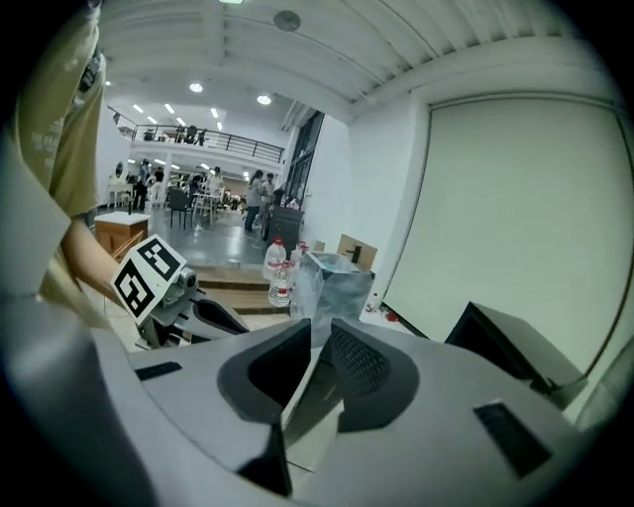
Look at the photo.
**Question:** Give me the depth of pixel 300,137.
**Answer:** 5.32 m

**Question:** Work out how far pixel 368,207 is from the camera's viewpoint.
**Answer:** 1.51 m

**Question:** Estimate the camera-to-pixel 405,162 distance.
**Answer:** 1.12 m

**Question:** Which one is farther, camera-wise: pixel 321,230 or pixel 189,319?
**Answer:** pixel 321,230

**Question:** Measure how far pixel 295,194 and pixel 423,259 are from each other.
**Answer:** 4.44 m

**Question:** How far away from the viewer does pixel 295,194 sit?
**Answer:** 4.80 m

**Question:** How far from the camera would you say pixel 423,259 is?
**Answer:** 1.13 m

